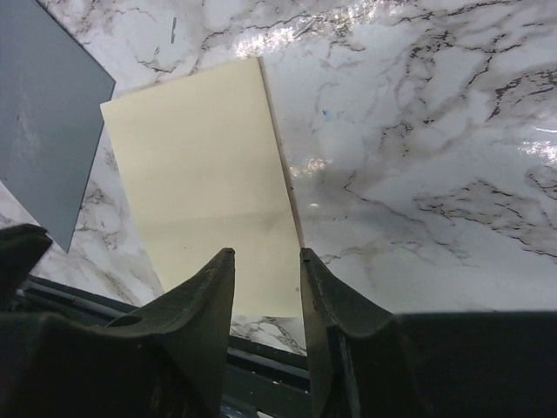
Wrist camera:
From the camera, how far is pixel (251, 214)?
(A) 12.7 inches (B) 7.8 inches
B
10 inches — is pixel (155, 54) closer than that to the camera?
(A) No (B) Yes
B
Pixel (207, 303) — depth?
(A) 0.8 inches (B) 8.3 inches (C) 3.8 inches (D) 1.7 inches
C
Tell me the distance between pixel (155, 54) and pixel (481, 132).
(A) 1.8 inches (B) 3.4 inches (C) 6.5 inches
C
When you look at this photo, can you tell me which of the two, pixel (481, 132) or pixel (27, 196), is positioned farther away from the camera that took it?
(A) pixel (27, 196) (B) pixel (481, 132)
A
